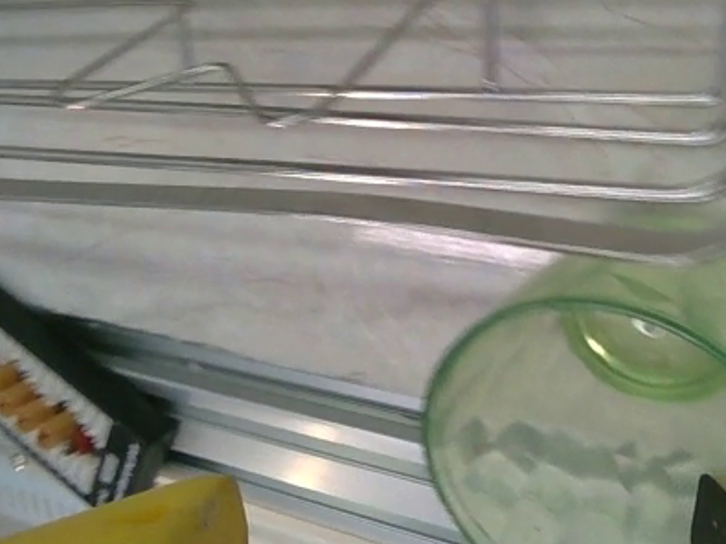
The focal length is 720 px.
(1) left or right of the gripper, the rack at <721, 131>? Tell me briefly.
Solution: Relative to the gripper, the rack at <721, 131> is on the right.
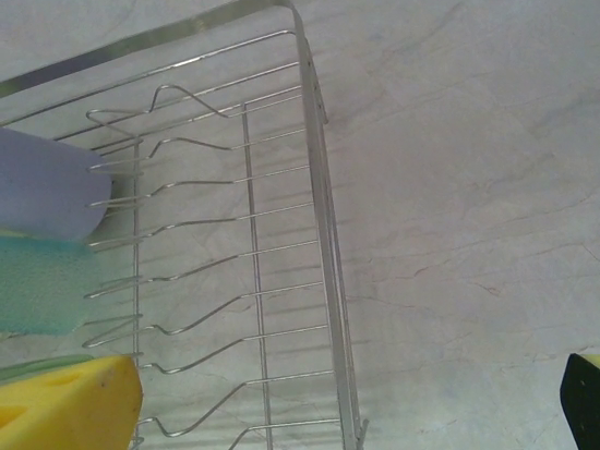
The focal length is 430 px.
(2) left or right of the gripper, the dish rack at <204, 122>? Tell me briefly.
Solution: Relative to the gripper, the dish rack at <204, 122> is on the left.
